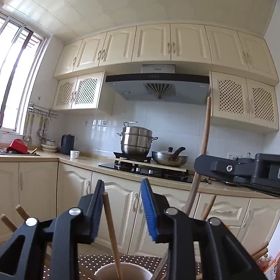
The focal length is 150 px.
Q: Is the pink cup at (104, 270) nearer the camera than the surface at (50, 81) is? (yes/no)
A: yes
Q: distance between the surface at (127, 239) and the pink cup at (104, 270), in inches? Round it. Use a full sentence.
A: In the real scene, the surface at (127, 239) and the pink cup at (104, 270) are separated by 41 inches, point to point.
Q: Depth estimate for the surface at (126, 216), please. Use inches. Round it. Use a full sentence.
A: The camera is separated from the surface at (126, 216) by 39 inches.
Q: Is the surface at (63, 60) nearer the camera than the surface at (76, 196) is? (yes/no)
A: no
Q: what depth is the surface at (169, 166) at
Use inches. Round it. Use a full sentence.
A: The surface at (169, 166) lies at roughly 44 inches from the camera.
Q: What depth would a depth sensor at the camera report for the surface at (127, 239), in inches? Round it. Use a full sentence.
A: The surface at (127, 239) appears at a camera distance of 38 inches.
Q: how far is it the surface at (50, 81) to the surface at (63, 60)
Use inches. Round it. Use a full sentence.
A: The vector from the surface at (50, 81) to the surface at (63, 60) has a length of 13 inches.
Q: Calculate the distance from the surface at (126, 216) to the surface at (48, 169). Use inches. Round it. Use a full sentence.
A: The surface at (48, 169) lies at a distance from the surface at (126, 216) of about 31 inches.
